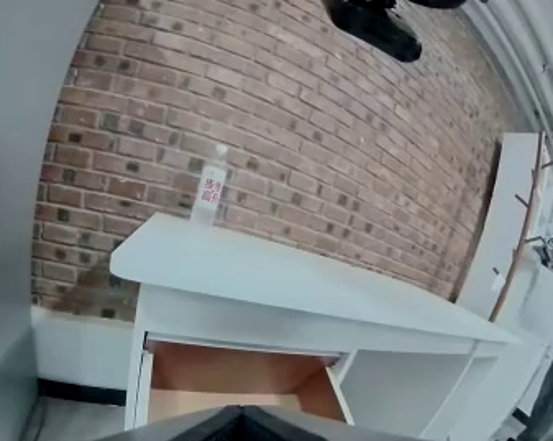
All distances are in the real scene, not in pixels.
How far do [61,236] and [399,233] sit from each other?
132.9cm

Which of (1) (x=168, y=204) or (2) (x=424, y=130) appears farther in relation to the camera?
(2) (x=424, y=130)

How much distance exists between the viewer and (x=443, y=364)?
0.568 metres

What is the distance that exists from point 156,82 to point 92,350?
34.09 inches

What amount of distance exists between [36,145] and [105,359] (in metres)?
0.687

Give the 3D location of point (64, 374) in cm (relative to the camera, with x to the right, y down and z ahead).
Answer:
(-72.5, 49.2, 54.5)

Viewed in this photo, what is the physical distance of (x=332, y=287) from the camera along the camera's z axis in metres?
0.382

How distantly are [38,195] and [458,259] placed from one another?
2.058m

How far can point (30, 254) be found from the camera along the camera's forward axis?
0.487 m

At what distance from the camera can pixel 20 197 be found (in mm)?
411

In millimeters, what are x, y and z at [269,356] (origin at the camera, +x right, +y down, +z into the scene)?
(-5, 183, 301)

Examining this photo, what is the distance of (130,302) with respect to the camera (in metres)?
0.679

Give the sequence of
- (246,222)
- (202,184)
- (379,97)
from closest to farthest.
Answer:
(202,184), (246,222), (379,97)

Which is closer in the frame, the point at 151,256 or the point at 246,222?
the point at 151,256

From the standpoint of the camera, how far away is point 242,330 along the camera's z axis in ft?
0.864

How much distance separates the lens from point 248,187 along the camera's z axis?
2.681 feet

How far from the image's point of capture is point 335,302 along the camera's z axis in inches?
11.08

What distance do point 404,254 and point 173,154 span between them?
109.8 centimetres

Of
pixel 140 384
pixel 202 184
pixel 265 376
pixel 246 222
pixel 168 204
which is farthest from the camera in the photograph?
pixel 246 222

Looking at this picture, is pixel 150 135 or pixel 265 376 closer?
pixel 265 376

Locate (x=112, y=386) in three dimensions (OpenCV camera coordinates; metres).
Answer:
(-0.579, 0.566, 0.621)

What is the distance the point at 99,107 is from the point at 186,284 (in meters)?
0.711

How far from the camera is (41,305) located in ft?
1.795
